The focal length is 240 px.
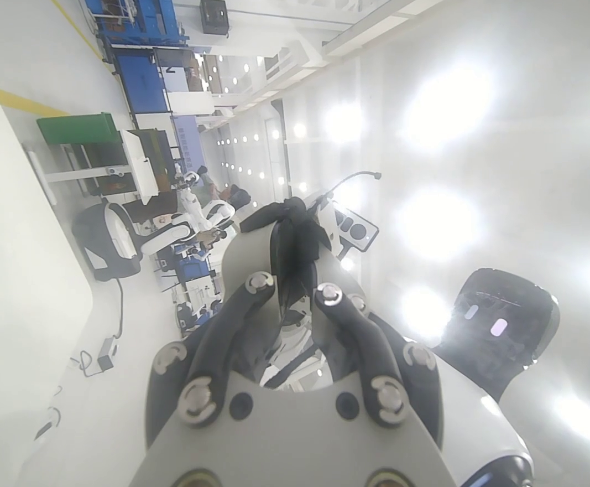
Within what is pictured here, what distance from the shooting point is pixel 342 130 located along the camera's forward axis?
8.57 metres

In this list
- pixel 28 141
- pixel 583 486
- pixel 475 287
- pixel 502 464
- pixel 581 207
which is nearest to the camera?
pixel 502 464

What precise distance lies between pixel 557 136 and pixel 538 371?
486.4 cm

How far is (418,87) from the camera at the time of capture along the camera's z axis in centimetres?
587.7

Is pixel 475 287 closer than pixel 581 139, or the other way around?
pixel 475 287

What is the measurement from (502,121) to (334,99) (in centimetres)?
556.0

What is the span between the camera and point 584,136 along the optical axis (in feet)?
12.26

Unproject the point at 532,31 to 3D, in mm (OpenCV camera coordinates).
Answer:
(4067, -3643, 3915)

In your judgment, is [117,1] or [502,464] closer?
[502,464]

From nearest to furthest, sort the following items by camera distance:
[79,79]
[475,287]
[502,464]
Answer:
[502,464] → [475,287] → [79,79]

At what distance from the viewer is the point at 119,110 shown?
5.48 metres

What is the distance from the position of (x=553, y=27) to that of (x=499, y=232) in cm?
354.8

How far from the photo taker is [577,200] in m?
4.01

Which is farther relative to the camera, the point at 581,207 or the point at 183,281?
the point at 183,281

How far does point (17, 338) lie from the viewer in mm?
394

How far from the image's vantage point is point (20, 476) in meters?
1.17

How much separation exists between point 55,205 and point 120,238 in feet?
1.66

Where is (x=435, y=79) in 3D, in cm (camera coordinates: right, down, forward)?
(330.1, -386.4, 548.6)

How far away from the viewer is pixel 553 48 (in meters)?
3.76

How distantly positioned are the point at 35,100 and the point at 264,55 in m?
7.23

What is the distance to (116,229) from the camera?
89.56 inches

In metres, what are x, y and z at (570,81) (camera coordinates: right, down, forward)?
(4.426, -2.613, 3.695)

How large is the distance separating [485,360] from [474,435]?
177 mm
